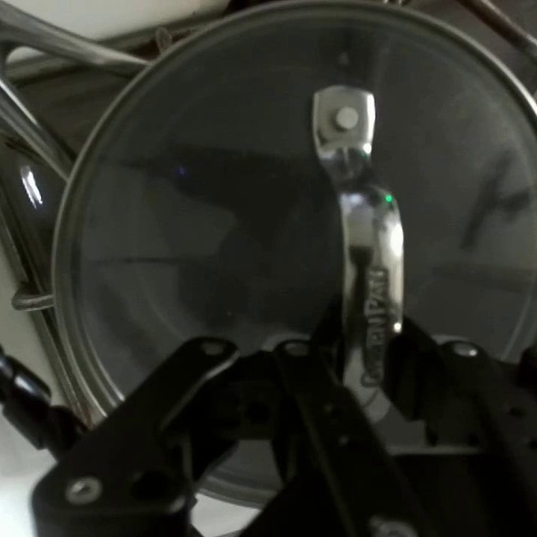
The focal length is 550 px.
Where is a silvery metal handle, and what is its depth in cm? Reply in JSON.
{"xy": [343, 105], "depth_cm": 15.6}
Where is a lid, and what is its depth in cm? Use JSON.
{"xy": [197, 254], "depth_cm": 18.2}
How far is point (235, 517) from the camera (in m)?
0.349
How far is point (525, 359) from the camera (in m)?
0.127
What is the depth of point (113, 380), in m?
0.194
